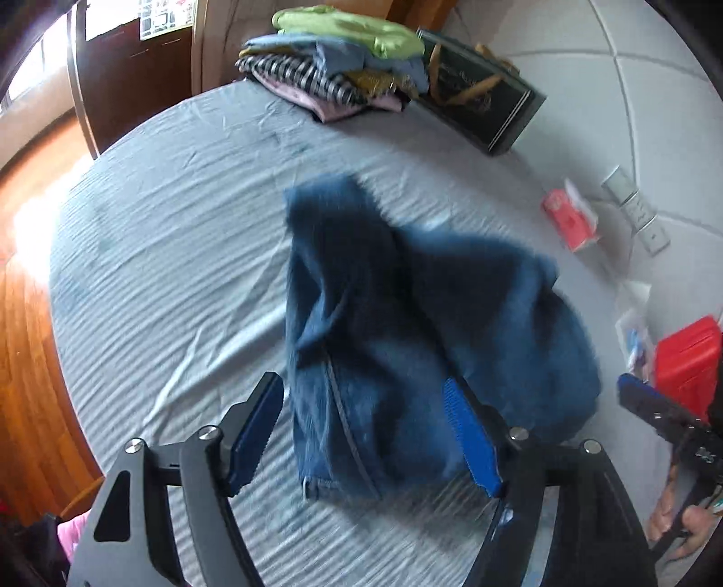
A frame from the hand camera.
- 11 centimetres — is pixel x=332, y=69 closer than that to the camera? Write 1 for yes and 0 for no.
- 0
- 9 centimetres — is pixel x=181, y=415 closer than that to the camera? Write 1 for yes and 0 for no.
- 0
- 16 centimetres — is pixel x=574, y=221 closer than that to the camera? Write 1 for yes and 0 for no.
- 0
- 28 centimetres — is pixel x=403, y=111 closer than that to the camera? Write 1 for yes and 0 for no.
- 0
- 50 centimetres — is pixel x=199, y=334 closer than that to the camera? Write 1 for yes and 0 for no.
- 1
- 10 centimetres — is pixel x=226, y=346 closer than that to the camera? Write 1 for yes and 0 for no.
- 0
